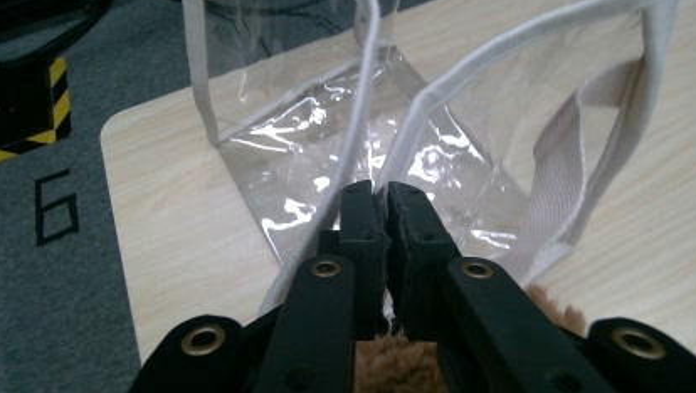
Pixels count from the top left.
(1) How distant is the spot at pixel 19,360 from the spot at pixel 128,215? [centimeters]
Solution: ~89.2 cm
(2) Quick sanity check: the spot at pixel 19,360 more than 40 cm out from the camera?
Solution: Yes
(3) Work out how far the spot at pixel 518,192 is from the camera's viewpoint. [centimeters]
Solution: ~30.0 cm
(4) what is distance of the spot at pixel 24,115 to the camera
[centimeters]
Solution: ~114.1 cm
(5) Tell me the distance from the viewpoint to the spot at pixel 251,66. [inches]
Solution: ~14.5 in
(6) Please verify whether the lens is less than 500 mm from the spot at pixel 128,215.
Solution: Yes
